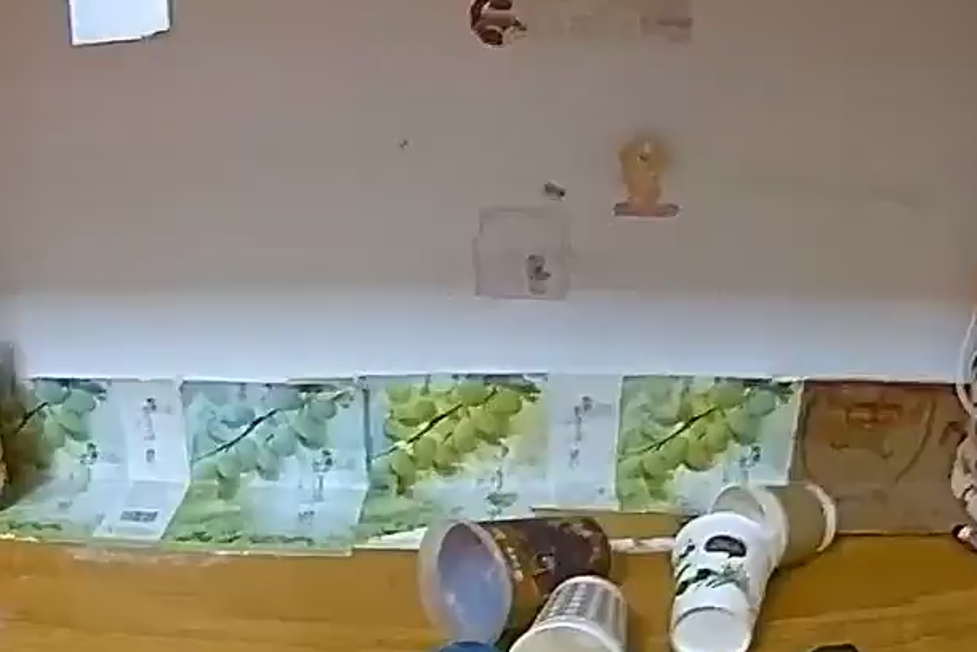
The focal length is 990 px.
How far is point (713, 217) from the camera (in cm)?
70.5
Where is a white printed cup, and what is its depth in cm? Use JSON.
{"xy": [721, 583], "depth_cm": 56.9}
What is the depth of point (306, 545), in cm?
73.6
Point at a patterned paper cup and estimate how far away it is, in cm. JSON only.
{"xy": [574, 651], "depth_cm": 52.8}
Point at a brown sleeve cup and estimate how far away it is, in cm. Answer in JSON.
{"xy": [785, 519], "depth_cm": 63.5}
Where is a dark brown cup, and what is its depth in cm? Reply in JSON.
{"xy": [510, 571], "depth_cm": 58.3}
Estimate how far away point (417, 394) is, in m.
0.784
